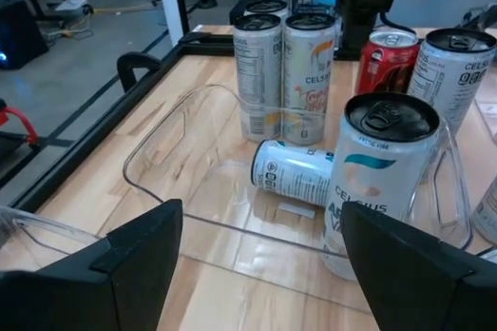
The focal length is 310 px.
To make the black-topped can located at x=273, y=7 bump the red can located at x=391, y=49 by a sideways shove, should the shove go leftward or rightward, as the camera sees it? rightward
If a waterline drawn on the image rose steadily from its bottom edge, which of the red can located at x=391, y=49 or the dark-topped can located at x=389, y=123 would it reach last? the red can
Swinging the camera right or left: which one points it more at the dark-topped can located at x=389, y=123? right
Does the black-topped can located at x=273, y=7 sit sideways between the red can located at x=391, y=49 and the image's left edge? yes
If you ran a tape measure from the lens to each object, which of the dark-topped can located at x=389, y=123 or the red can located at x=391, y=49 would give the smaller reading? the dark-topped can
Suppose the dark-topped can located at x=389, y=123 and a cup placed at the exact middle of the image trade positions. Which way does the dark-topped can located at x=389, y=123 travel, right or left? left
